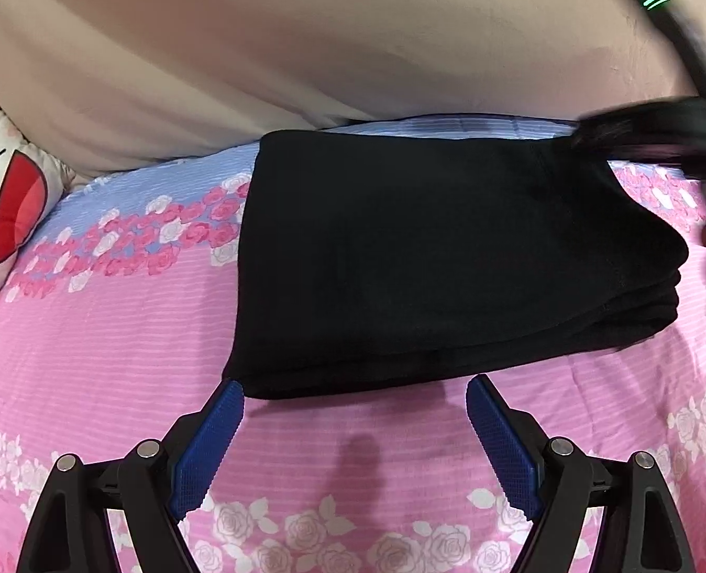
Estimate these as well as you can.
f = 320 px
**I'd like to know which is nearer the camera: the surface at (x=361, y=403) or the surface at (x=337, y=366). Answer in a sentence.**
Of the surface at (x=361, y=403) and the surface at (x=337, y=366), the one in front from the camera's view is the surface at (x=337, y=366).

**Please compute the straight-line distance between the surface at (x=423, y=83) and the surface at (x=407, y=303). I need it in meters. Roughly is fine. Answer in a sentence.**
The surface at (x=423, y=83) and the surface at (x=407, y=303) sit about 0.25 meters from each other.

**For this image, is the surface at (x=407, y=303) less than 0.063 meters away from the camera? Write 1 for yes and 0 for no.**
0

